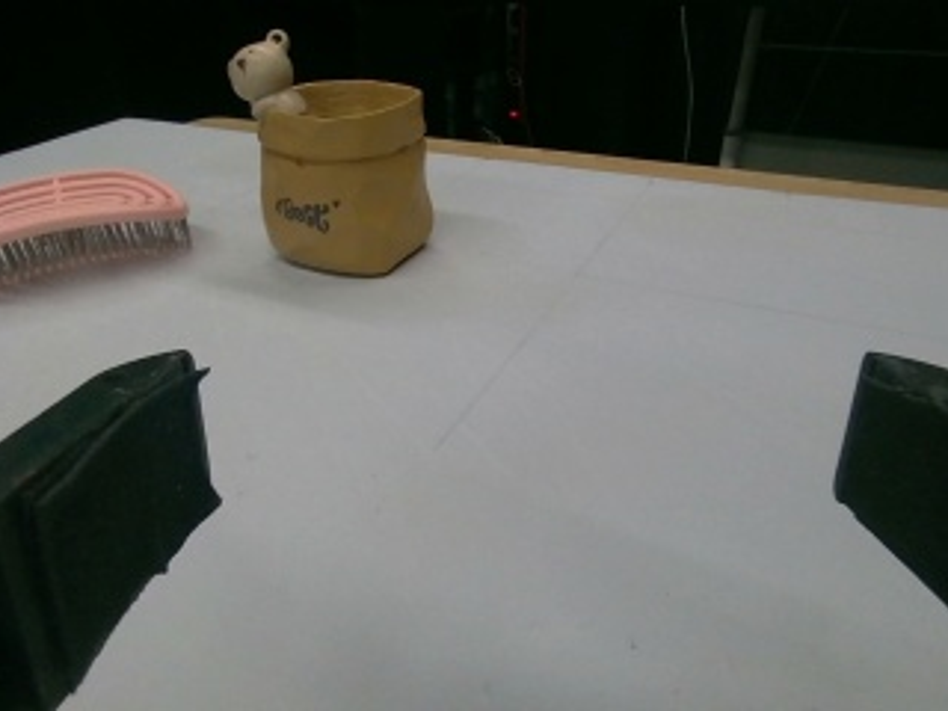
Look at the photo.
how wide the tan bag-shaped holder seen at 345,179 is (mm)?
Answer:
Maybe 77 millimeters.
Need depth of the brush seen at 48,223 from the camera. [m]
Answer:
Somewhere near 0.313 meters.
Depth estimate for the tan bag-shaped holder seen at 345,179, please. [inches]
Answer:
About 11.2 inches from the camera.
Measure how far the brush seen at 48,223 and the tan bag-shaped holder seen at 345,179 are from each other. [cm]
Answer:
roughly 15.4 centimeters
